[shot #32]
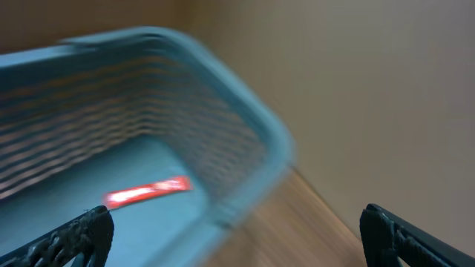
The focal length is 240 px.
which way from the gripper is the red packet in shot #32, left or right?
left
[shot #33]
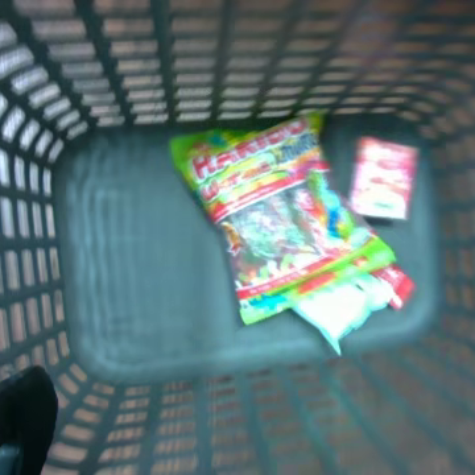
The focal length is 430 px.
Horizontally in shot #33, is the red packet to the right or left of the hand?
right
